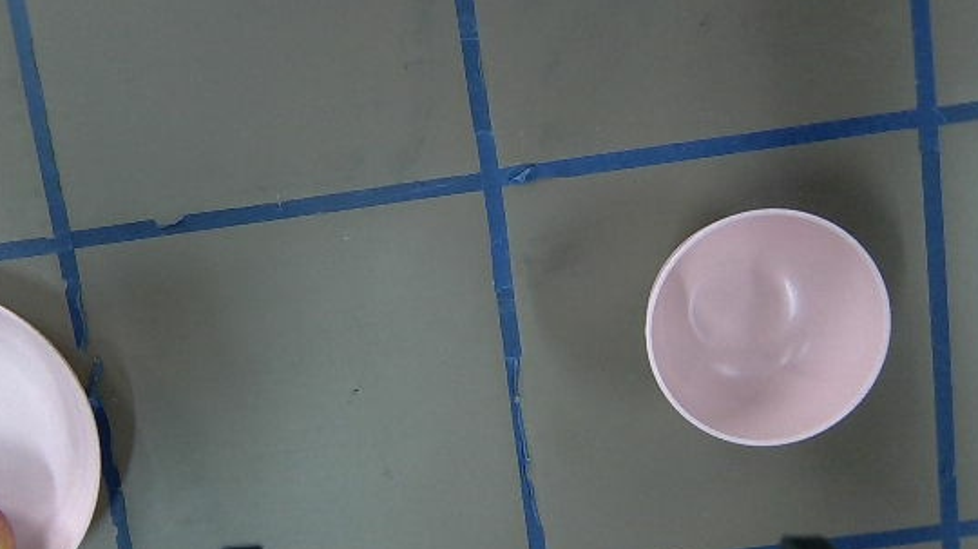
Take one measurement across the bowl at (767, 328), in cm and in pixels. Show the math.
Physical span ≈ 11.8 cm
Edges: (767, 209), (767, 444)
Apparent span = 444 − 209 = 235 px
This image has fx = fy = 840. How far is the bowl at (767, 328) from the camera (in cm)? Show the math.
Depth = focal length × physical span ÷ apparent span = 840 × 11.8 ÷ 235 = 42.2 cm
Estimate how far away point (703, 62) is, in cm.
44.3
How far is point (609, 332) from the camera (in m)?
0.47
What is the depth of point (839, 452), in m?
0.47
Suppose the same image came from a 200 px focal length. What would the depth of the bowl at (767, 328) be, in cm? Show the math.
Depth = focal length × physical span ÷ apparent span = 200 × 11.8 ÷ 235 = 10.0 cm
